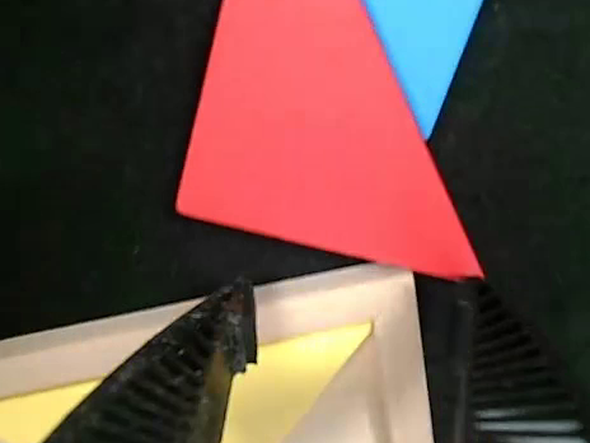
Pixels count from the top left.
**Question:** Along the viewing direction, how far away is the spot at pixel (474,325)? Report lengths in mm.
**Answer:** It's 111mm away.

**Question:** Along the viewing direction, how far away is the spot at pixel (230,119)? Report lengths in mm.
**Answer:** It's 118mm away.

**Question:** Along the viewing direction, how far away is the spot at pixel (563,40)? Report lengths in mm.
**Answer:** It's 124mm away.

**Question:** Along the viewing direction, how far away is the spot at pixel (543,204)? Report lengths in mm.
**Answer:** It's 138mm away.

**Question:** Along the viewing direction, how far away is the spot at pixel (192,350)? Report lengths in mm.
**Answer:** It's 104mm away.

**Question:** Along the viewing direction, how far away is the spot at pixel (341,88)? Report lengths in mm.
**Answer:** It's 118mm away.

